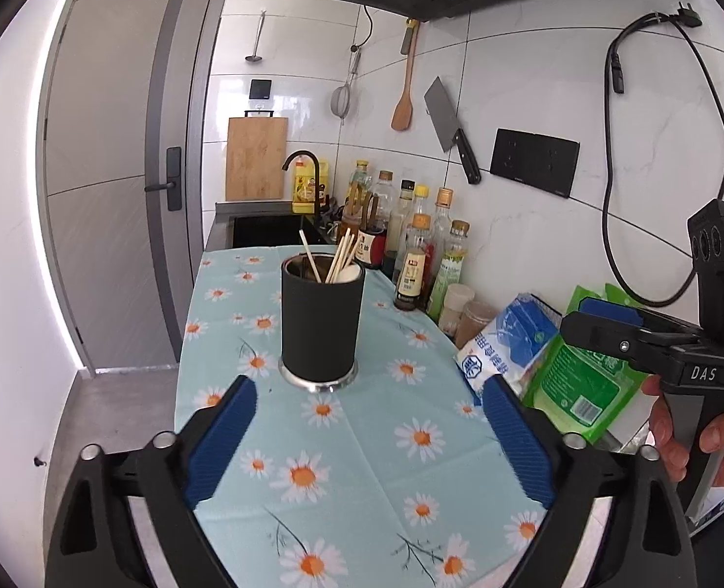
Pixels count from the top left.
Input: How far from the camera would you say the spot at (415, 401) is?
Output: Depth: 405mm.
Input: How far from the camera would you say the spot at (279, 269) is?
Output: Depth: 743mm.
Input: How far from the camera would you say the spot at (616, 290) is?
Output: Depth: 274mm.
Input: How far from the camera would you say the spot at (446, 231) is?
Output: Depth: 572mm.
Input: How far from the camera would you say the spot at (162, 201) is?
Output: Depth: 1067mm.
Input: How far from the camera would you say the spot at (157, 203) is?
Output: Depth: 1062mm.
